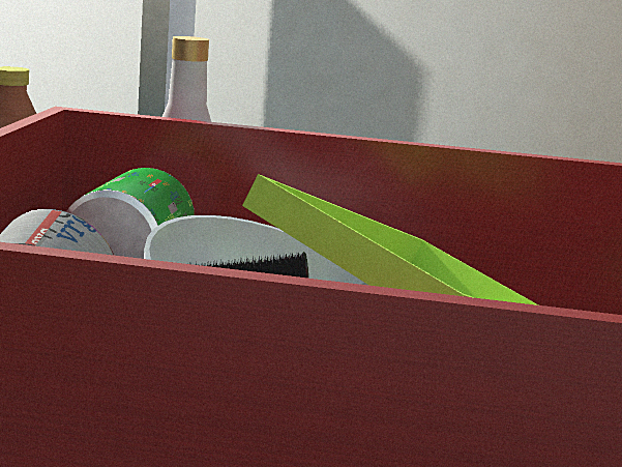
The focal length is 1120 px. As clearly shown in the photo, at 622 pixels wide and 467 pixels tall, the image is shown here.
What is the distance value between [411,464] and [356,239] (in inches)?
4.64

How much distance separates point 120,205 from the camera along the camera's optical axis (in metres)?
0.756

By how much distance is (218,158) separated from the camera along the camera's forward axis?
0.888 m

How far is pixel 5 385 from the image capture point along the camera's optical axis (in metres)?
0.527

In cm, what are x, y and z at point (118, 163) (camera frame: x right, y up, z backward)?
(-15.5, 5.7, -89.9)

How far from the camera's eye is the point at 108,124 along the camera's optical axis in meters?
0.892

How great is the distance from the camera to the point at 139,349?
0.514 metres

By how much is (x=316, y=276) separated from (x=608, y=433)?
325 mm

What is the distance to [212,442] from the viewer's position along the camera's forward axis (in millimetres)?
521

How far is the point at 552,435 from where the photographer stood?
0.500 metres

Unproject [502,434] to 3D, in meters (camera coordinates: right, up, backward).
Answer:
(0.085, -0.090, -0.502)

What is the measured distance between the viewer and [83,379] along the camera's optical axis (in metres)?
0.521

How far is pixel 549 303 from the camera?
885mm

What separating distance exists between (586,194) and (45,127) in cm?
41.7

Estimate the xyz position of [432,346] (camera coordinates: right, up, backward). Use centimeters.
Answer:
(5.3, -5.0, -49.6)

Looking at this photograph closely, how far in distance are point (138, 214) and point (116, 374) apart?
25.1cm
